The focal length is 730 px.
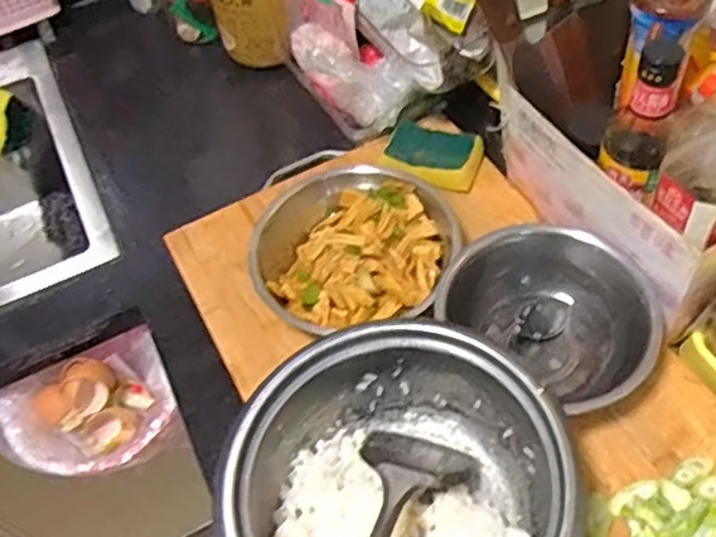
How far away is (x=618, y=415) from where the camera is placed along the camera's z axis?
1.940ft

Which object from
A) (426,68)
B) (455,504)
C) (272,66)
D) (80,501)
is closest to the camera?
(455,504)

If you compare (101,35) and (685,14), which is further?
(101,35)

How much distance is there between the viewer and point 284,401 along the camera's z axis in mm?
524

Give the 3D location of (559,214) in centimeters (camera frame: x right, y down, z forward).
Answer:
(19.2, -5.2, 68.3)

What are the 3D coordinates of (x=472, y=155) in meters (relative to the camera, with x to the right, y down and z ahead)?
(0.119, -0.117, 0.742)

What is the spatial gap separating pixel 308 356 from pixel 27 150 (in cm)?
58.1

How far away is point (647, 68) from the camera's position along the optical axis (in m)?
0.517

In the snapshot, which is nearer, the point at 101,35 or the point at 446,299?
the point at 446,299

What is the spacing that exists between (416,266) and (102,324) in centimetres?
31.8

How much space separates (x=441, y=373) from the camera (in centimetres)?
57.6

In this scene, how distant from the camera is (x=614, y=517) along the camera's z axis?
541 millimetres

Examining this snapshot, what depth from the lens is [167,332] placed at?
0.718 m

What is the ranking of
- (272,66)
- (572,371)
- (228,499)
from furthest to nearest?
(272,66), (572,371), (228,499)

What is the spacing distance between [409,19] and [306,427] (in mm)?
391

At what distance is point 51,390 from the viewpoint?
0.748 meters

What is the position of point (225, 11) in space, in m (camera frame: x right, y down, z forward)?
(-0.154, -0.301, 0.851)

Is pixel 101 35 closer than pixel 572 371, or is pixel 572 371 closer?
pixel 572 371

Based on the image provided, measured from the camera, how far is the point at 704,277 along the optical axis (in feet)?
1.873

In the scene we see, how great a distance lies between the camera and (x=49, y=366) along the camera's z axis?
739mm

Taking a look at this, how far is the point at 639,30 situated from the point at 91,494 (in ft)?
2.826

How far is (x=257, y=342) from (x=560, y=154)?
0.323 meters

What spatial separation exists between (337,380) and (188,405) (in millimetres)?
183
